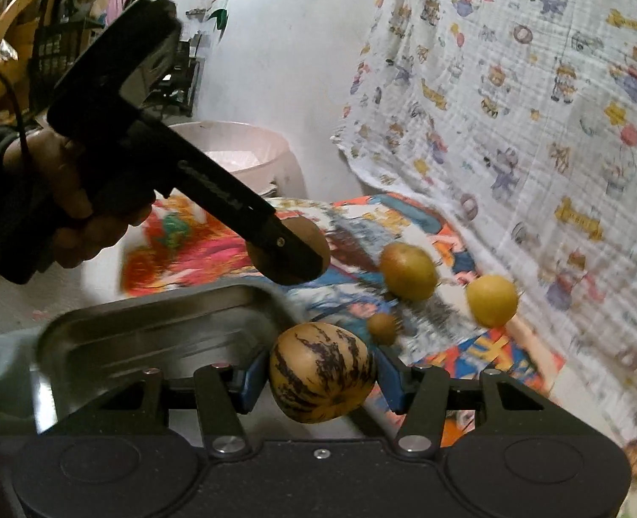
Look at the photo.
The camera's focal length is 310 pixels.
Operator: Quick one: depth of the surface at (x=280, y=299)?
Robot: ~284 millimetres.
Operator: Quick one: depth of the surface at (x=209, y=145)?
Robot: ~1146 millimetres.
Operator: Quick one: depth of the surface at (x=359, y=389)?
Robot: ~112 millimetres.
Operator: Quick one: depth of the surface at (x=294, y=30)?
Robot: ~1057 millimetres.
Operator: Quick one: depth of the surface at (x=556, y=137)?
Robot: ~290 millimetres.
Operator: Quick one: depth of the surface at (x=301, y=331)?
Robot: ~118 millimetres.
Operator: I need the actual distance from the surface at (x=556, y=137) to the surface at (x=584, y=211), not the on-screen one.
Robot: ~98 millimetres.
